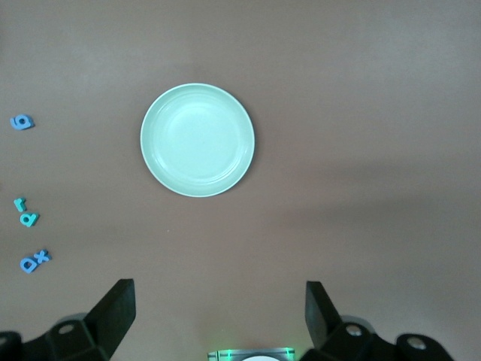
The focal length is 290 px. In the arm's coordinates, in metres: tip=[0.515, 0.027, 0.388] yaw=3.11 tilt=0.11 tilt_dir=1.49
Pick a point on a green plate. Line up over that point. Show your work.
Green plate: at (198, 140)
Where the gripper would land: (235, 167)
Error right in the picture ≈ -0.067 m
Error up in the picture ≈ 0.049 m
Picture right, in the arm's axes = (cos(yaw), sin(yaw)) = (cos(3.11), sin(3.11)) = (-1.000, 0.032)
Picture up, in the arm's axes = (-sin(yaw), cos(yaw)) = (-0.032, -1.000)
Move = error right * picture right + error up * picture up = -0.067 * (-1.000, 0.032) + 0.049 * (-0.032, -1.000) = (0.065, -0.051) m
Goal = tip + move = (0.515, 0.027) + (0.065, -0.051) = (0.580, -0.024) m
Length of the move = sqrt(0.065^2 + (-0.051)^2) = 0.083 m
Lined up before the move (within 0.02 m)? 0.083 >= 0.02, so no
